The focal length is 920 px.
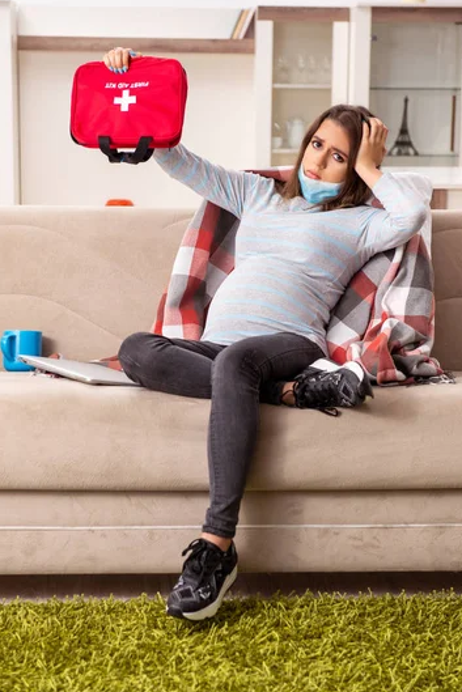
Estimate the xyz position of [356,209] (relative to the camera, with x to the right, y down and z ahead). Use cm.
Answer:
(28, -30, 206)

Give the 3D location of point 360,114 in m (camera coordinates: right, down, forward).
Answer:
(0.29, -0.52, 2.07)

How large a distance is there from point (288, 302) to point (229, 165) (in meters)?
3.33

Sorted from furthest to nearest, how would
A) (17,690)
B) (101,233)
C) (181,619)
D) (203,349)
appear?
(101,233)
(203,349)
(181,619)
(17,690)

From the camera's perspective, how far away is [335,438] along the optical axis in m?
1.61

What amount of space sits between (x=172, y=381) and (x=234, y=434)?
187 millimetres

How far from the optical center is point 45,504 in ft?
5.38

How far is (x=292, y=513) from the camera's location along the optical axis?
5.42 ft

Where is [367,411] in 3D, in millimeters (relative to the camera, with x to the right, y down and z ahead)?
(241, 116, 1640)

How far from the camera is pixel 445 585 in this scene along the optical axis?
180 cm

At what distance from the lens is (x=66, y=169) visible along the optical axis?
5047 mm

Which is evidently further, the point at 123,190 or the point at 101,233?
the point at 123,190

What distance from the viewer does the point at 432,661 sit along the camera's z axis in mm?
1404

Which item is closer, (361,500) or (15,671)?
(15,671)

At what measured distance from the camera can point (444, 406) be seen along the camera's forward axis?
1.66 metres

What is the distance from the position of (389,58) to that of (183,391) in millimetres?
3618

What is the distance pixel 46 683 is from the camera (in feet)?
4.30

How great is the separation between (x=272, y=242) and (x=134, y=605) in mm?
849

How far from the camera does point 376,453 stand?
1624mm

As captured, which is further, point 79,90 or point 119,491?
point 79,90

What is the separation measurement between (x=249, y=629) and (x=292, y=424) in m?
0.35

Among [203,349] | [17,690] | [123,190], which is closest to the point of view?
[17,690]

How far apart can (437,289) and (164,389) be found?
86 cm
